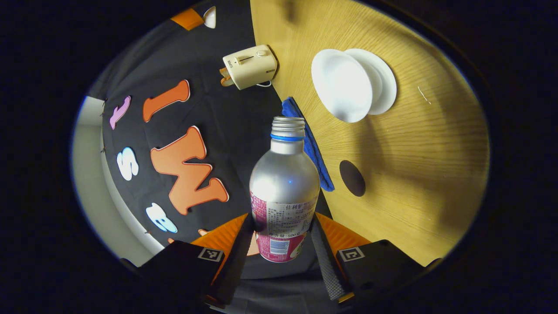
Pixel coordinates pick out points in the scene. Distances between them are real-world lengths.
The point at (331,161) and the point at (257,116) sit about 313 mm from each other.
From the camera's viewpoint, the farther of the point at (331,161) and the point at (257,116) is the point at (257,116).
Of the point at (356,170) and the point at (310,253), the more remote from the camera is the point at (310,253).
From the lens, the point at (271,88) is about 498 mm away.
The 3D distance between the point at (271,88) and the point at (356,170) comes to 473 mm.
